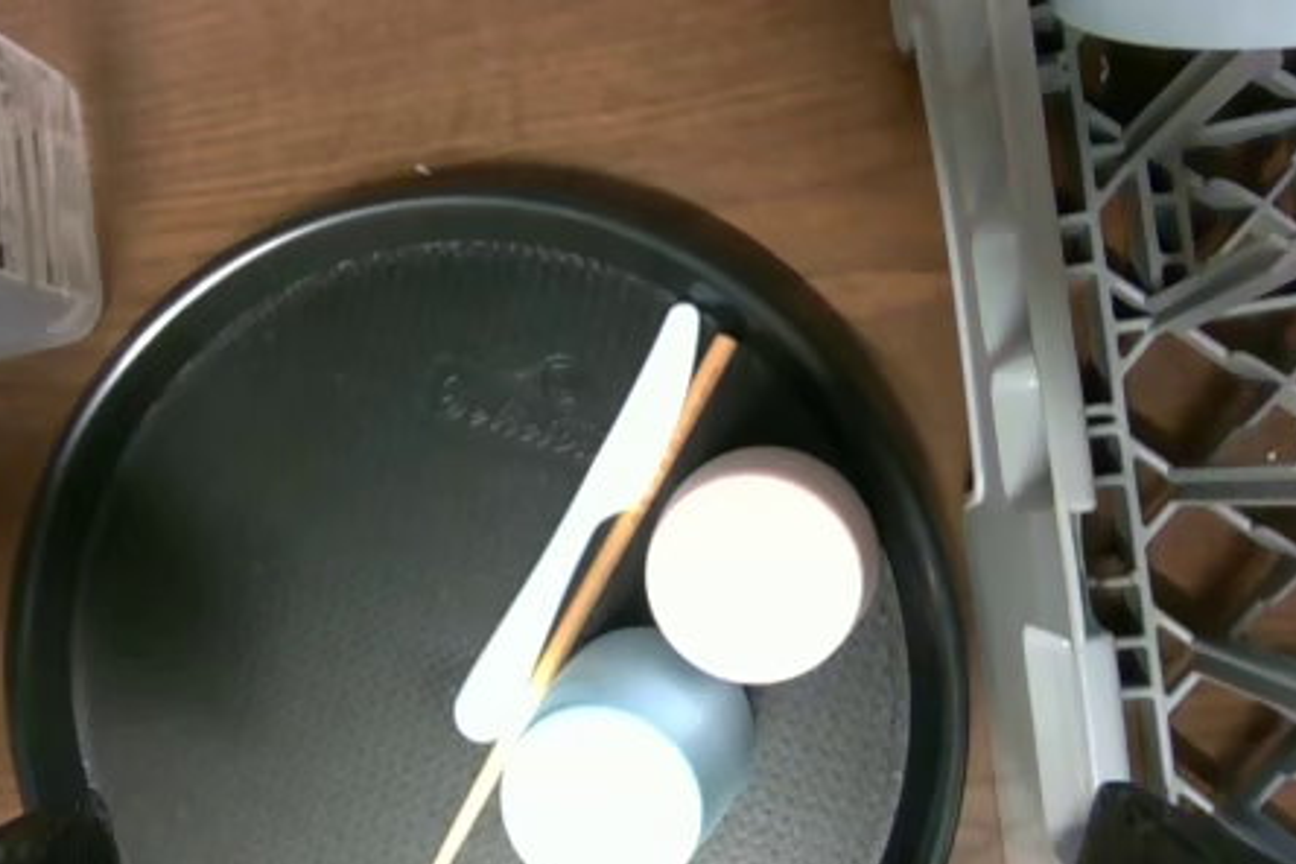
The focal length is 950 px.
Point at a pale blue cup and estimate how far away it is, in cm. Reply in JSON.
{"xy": [629, 760], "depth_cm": 25.6}
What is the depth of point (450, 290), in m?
0.352
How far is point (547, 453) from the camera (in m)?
0.346
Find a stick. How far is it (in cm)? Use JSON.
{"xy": [719, 351], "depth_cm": 32.7}
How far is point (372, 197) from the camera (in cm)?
34.7
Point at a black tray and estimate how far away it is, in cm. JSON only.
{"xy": [345, 418], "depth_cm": 36.3}
